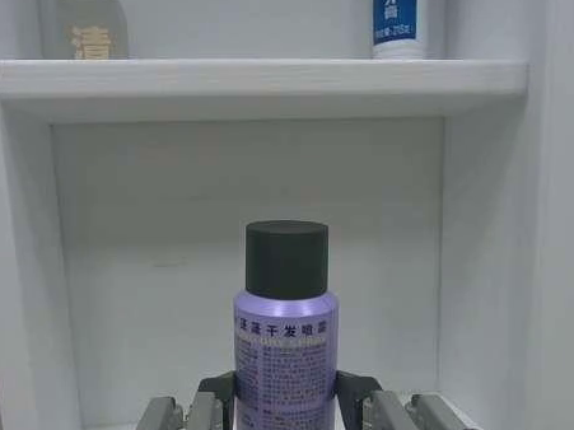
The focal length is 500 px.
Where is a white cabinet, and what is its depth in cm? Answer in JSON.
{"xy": [261, 79], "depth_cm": 23.9}
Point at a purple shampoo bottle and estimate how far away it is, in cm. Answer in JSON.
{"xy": [285, 356], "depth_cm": 19.4}
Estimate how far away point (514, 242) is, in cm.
27.9
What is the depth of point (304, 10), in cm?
32.4
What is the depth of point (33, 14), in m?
0.29
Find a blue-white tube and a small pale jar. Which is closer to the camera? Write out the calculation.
Blue-white tube: pixel (402, 6), depth ≈ 30.5 cm
Small pale jar: pixel (92, 26), depth ≈ 25.5 cm
Depths: 25.5 < 30.5
Closer to the camera: small pale jar
